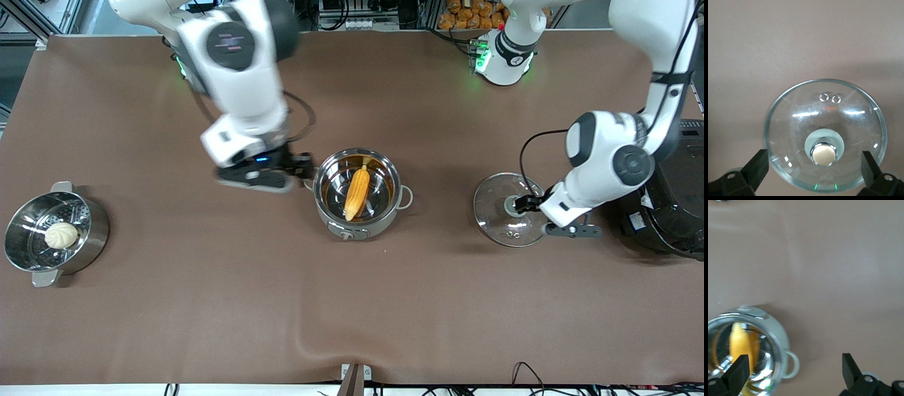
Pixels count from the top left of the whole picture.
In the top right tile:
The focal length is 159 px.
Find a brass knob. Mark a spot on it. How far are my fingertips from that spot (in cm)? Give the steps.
Where the fingertips would meet: pixel (815, 159), depth ~ 16.4 cm
Brass knob: pixel (824, 154), depth ~ 25.6 cm
Forward = object depth - fingertip depth = 25.6 - 16.4 = 9.2 cm
Right of the fingertips ~ 0.9 cm
Down from the fingertips ~ 2.6 cm
Distance = sqrt(forward**2 + right**2 + down**2) = sqrt(9.2**2 + 0.9**2 + 2.6**2) = 9.6 cm
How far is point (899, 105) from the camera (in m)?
0.296
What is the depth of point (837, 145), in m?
0.272
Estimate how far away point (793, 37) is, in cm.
27.2
